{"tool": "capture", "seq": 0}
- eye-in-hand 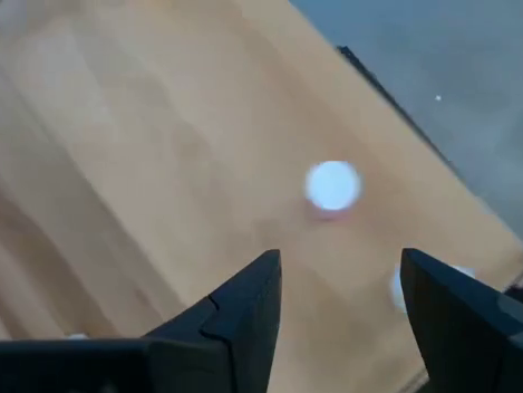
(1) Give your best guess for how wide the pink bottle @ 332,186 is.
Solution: 2.8 cm.
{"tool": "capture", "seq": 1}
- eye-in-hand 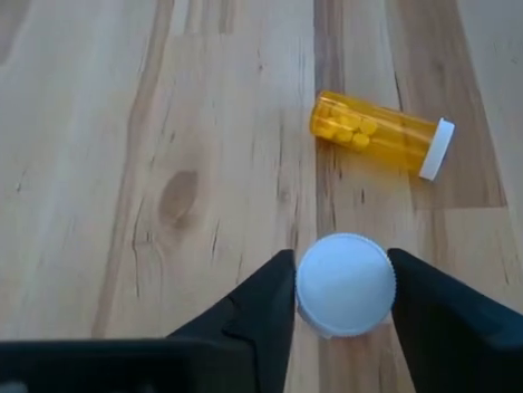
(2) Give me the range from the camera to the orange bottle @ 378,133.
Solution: 16.7 cm.
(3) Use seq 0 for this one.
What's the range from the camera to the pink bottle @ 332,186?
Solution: 18.6 cm.
